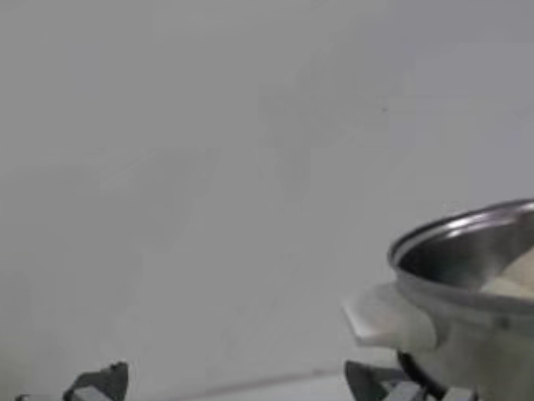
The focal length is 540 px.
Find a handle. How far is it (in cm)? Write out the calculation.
Location: (390, 324)
Endpoints: (356, 341), (420, 310)
Apparent size = √((420 - 356)² + (341 - 310)²) = 71 px
Actual size ≈ 4.2 cm
Depth = focal length × actual size / apparent size = 540 × 4.2 / 71 = 31.9 cm
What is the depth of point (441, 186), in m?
0.670
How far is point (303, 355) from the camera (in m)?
0.716
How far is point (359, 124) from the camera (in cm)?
65.7
